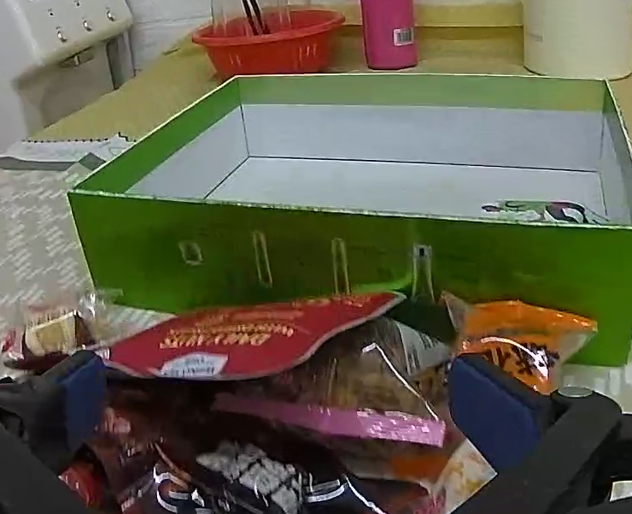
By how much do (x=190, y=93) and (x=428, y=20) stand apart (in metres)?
0.314

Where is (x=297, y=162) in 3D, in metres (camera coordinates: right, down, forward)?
(-0.014, -0.073, 0.494)

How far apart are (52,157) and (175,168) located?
23.4 cm

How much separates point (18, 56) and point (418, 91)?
0.550 m

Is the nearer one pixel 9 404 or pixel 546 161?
pixel 9 404

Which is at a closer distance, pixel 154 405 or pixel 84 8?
pixel 154 405

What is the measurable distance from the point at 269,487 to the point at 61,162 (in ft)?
1.549

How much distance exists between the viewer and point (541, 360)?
21.4 centimetres

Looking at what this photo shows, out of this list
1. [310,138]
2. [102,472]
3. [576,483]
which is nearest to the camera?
[576,483]

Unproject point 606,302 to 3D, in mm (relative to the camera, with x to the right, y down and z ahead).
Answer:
(120, 20, 243)

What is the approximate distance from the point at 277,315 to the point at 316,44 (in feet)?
1.773

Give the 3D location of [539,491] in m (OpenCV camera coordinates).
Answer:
(0.027, 0.028, 0.069)

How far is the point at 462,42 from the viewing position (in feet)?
2.513

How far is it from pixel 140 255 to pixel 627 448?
27.7 cm

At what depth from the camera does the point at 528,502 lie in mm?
67

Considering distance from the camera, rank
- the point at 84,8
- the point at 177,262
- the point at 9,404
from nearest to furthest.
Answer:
1. the point at 9,404
2. the point at 177,262
3. the point at 84,8

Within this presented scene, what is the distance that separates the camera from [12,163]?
57.8cm

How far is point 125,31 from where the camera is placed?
915mm

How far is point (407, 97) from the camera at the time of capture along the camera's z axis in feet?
1.452

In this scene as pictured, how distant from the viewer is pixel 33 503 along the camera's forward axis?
0.062m

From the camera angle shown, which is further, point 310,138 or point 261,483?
point 310,138

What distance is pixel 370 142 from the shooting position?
47.1cm

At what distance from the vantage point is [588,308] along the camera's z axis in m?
0.247
